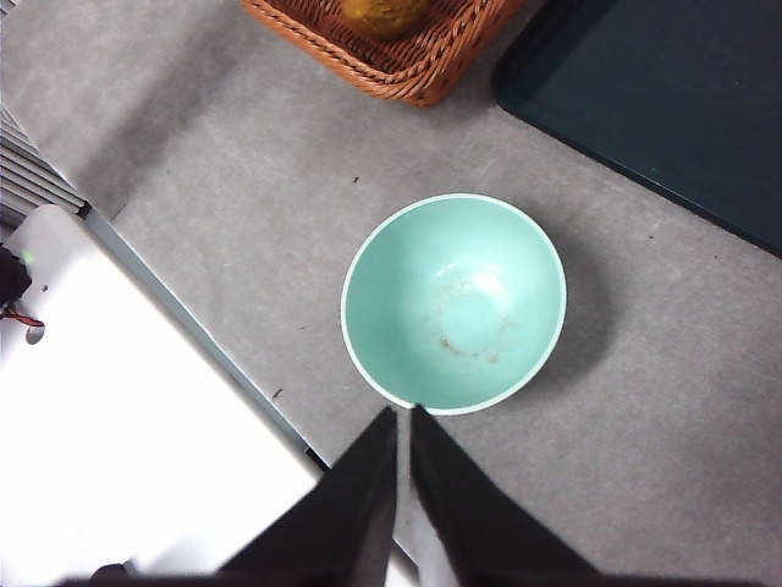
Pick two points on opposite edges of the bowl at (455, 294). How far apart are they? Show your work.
Real size ≈ 12.3 cm
Edge pixels: (350, 355), (555, 252)
Apparent size = √((555 - 350)² + (355 - 252)²) = 229 px
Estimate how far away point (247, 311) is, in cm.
39.1
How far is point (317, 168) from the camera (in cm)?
41.0
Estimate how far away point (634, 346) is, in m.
0.30
